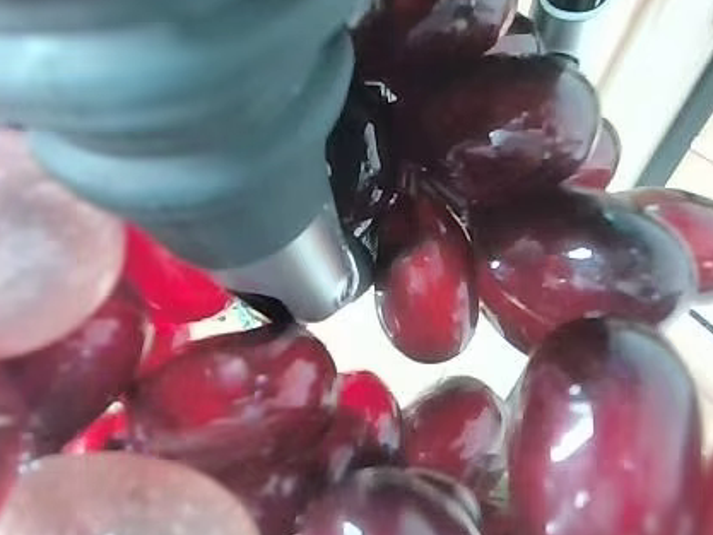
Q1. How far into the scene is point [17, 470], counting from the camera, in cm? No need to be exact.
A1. Around 6 cm.

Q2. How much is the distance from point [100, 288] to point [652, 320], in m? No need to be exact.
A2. Around 0.07 m.

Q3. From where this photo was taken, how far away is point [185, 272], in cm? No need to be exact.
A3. Around 8 cm.

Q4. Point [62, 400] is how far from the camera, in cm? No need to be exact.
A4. Around 7 cm.

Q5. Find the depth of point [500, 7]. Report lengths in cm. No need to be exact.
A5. Around 8 cm.

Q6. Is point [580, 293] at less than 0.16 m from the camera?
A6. Yes.

